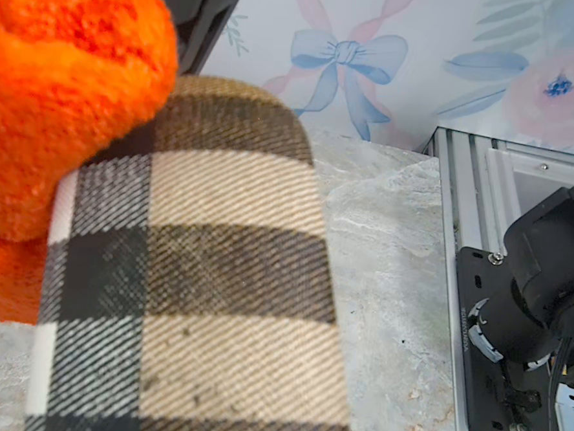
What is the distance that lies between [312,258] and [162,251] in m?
0.028

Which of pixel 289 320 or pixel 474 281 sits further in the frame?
pixel 474 281

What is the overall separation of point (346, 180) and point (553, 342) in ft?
0.861

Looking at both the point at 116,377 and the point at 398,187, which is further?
the point at 398,187

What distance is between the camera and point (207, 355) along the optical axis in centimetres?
7.2

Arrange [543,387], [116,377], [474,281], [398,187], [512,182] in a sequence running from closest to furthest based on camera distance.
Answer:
1. [116,377]
2. [543,387]
3. [474,281]
4. [398,187]
5. [512,182]

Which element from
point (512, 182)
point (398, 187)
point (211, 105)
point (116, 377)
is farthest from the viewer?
point (512, 182)

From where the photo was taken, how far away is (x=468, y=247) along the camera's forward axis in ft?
1.798

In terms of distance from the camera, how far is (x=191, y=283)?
0.249 feet

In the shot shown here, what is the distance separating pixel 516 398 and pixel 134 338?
442mm

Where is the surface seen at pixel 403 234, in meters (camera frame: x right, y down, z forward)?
(0.126, 0.024, 0.548)

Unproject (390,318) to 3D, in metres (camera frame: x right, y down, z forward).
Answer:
(0.100, 0.100, 0.470)

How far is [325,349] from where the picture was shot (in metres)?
0.079

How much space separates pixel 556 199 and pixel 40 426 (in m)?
0.398

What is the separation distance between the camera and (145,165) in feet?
0.276

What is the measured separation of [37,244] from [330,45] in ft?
1.928

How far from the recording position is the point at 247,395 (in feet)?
0.232

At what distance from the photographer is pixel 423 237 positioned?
1.814ft

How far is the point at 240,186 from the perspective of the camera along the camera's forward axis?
0.282ft

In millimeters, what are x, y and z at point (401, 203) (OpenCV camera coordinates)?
(130, -10, 581)

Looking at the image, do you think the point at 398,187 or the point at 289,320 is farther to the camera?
the point at 398,187

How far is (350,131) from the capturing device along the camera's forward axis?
71.4 cm

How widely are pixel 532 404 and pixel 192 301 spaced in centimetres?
44.3
